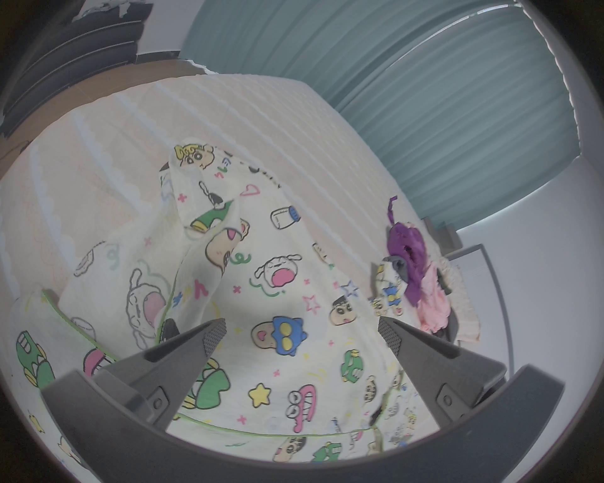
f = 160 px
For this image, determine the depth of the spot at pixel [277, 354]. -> 13.1 centimeters.
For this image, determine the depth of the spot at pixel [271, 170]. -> 23.1 centimeters.
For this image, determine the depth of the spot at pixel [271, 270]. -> 16.7 centimeters.
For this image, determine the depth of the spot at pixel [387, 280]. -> 26.3 centimeters.
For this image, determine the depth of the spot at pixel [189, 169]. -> 14.3 centimeters.
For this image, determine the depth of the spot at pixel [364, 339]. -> 19.3 centimeters.
